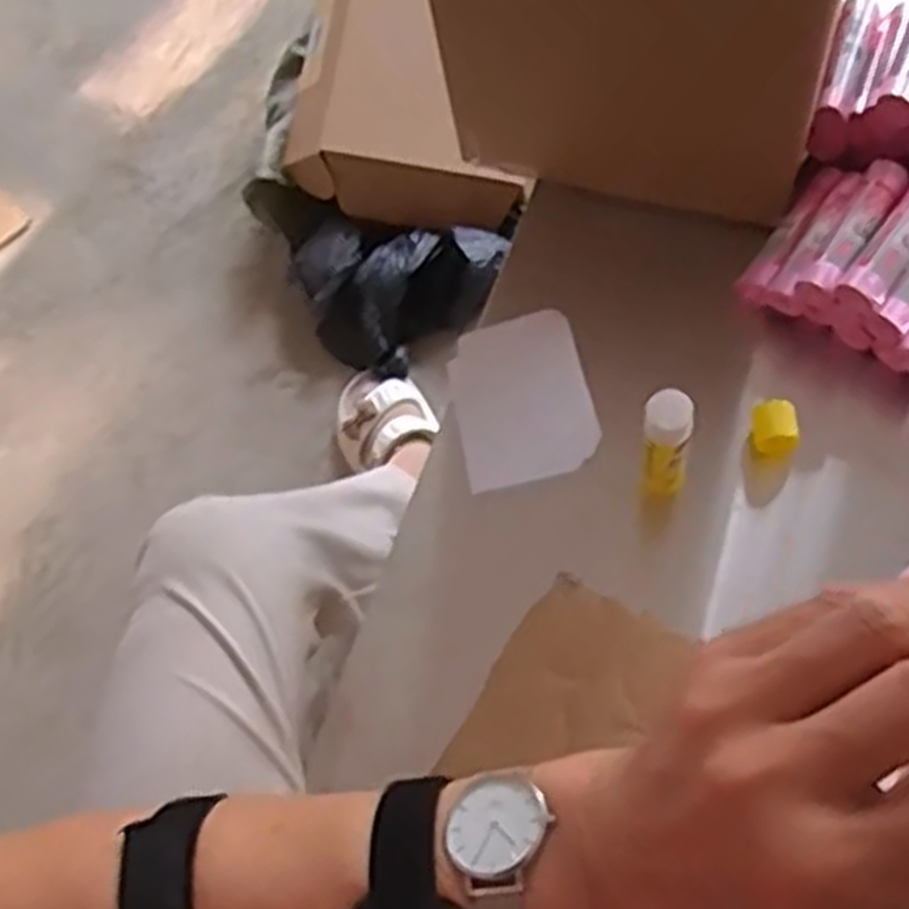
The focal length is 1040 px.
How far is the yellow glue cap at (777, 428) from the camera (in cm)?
73.9
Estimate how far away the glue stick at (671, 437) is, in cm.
68.7
